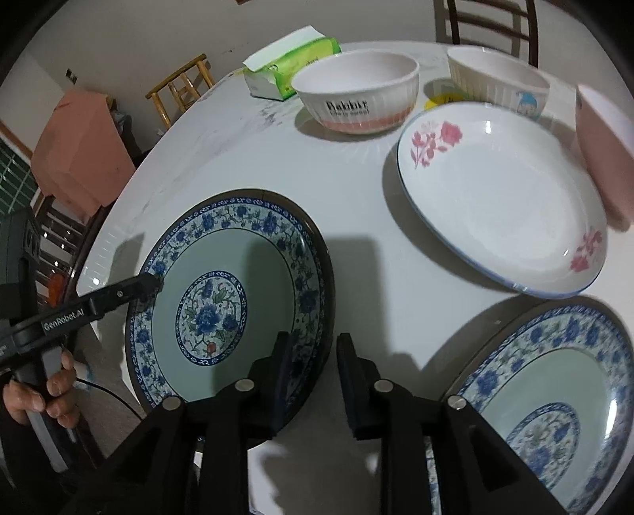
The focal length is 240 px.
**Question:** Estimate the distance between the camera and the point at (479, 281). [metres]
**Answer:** It's roughly 0.120 metres from the lens.

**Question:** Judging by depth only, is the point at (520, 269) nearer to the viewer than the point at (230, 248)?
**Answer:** yes

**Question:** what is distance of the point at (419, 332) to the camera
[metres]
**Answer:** The point at (419, 332) sits about 0.122 metres away.

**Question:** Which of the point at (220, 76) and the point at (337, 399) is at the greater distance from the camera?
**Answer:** That's the point at (220, 76).

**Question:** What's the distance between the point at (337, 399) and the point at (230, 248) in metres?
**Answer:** roughly 0.133 metres

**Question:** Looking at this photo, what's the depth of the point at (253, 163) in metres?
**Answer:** 0.232 metres from the camera.

